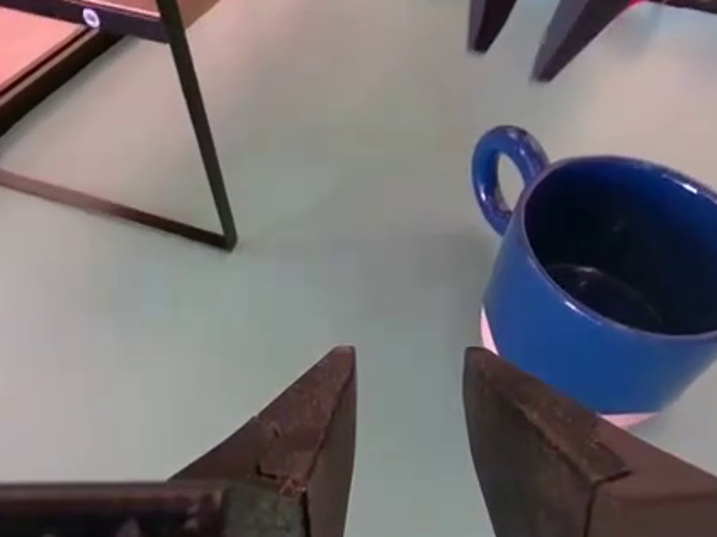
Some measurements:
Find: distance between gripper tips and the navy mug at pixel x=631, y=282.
20.8 cm.
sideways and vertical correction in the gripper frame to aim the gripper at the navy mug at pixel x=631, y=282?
12.4 cm right; 4.2 cm down.
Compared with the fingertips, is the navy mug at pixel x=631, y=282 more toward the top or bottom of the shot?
Top.
